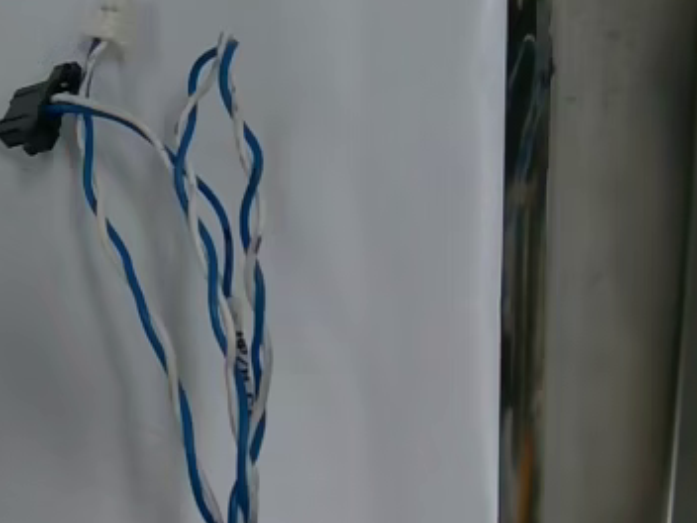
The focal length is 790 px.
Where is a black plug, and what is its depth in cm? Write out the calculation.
Pixel: (26, 121)
Opposite edges: (20, 146), (55, 66)
Size in the image = sqrt((55 - 20)^2 + (146 - 66)^2) = 87 px
Real size: about 1.2 cm
Depth = focal length * real size / size in the image = 790 * 1.2 / 87 = 10.9 cm
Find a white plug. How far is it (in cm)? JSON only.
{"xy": [115, 14], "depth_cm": 11.1}
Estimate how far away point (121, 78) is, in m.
0.11
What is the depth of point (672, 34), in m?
0.10
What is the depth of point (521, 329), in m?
0.13
